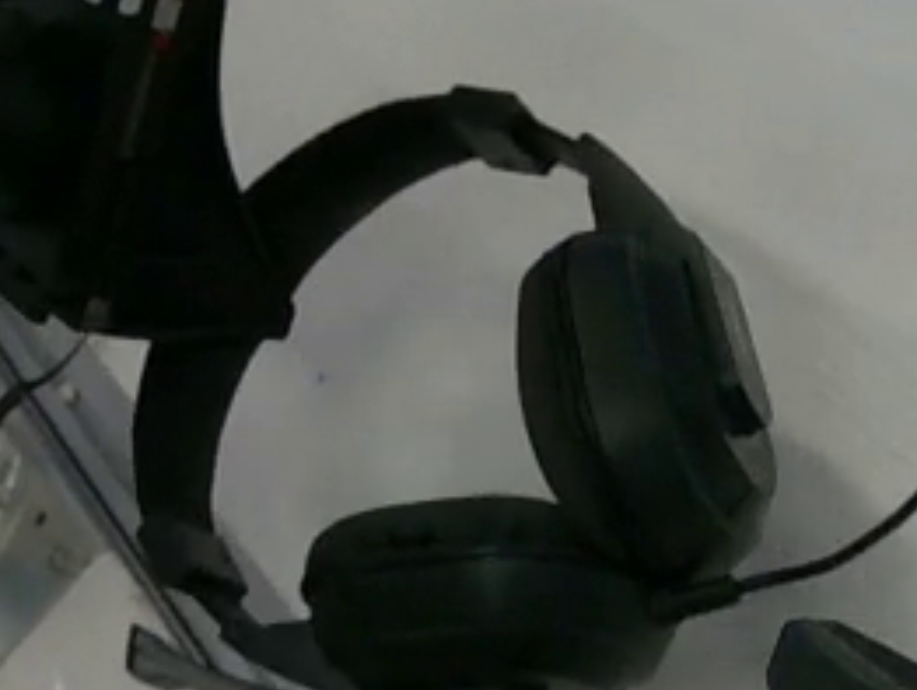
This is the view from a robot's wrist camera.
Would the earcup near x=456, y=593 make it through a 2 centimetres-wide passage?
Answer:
no
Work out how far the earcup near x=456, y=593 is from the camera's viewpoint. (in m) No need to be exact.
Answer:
0.31 metres
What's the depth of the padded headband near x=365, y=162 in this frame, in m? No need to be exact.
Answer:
0.41 metres
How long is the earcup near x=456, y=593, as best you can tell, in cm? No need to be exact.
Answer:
8 centimetres
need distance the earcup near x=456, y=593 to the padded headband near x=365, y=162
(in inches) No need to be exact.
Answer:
6 inches
